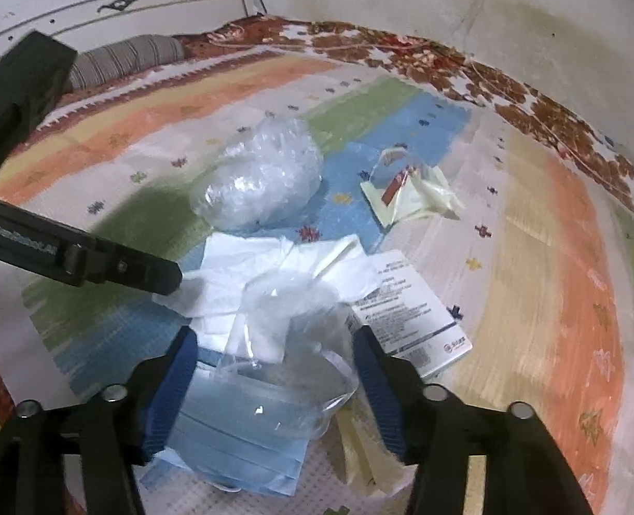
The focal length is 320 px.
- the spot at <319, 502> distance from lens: 0.134 meters
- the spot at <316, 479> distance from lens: 0.143 meters
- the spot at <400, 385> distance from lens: 0.081 meters
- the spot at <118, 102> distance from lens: 0.467 meters
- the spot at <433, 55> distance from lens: 0.815 meters
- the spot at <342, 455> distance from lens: 0.155 meters
